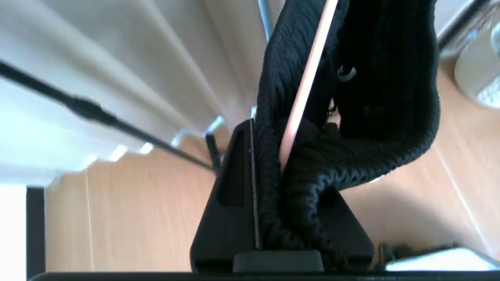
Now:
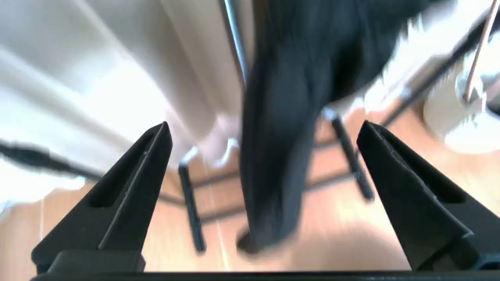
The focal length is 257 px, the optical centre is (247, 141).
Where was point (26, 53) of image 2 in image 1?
[71, 22]
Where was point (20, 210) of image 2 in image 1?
[68, 179]
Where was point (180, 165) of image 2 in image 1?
[207, 134]
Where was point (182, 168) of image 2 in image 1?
[209, 137]
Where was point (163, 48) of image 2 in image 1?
[190, 12]
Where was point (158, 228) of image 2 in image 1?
[190, 193]
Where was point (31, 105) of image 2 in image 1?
[76, 74]
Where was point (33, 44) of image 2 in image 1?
[78, 13]
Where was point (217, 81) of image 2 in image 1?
[241, 45]
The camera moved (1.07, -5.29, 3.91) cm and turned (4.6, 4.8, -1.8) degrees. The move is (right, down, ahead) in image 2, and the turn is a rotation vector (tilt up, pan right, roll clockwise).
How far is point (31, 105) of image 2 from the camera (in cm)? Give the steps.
Same point in image 1: (76, 74)
Lens distortion: small
Without the rotation = (76, 74) rotated by (-4.6, -4.8, 1.8) degrees = (49, 86)
Parallax in y = 86 - 105 = -19 px
Pixels from centre = 86 - 141 = -55 px
Depth = (focal length * move down - pixels from centre * move ahead) / parallax = (257 * (-5.29) - (-55) * 3.91) / (-19) = (-1359.53 - (-215.05)) / (-19) = -1144.48 / (-19) = 60.2 cm
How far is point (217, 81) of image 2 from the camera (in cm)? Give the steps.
Same point in image 1: (241, 45)
Lens distortion: small
Without the rotation = (241, 45) rotated by (-4.6, -4.8, 1.8) degrees = (222, 67)
Parallax in y = 67 - 81 = -14 px
Pixels from centre = 67 - 141 = -74 px
Depth = (focal length * move down - pixels from centre * move ahead) / parallax = (257 * (-5.29) - (-74) * 3.91) / (-14) = (-1359.53 - (-289.34)) / (-14) = -1070.19 / (-14) = 76.4 cm
